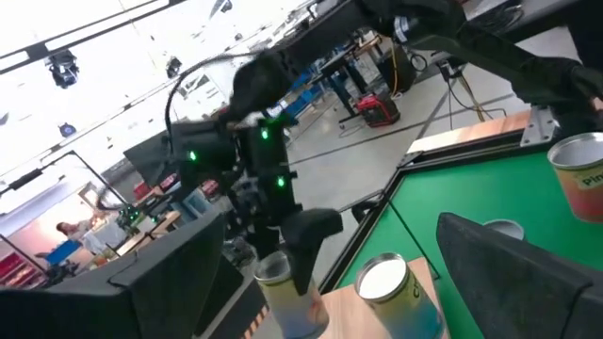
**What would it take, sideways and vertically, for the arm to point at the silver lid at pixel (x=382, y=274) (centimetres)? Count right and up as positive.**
7.9, -17.6

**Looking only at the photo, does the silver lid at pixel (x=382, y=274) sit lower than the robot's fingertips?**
yes

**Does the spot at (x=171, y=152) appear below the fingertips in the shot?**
no

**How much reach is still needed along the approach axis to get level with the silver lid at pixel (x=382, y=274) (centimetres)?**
19.4

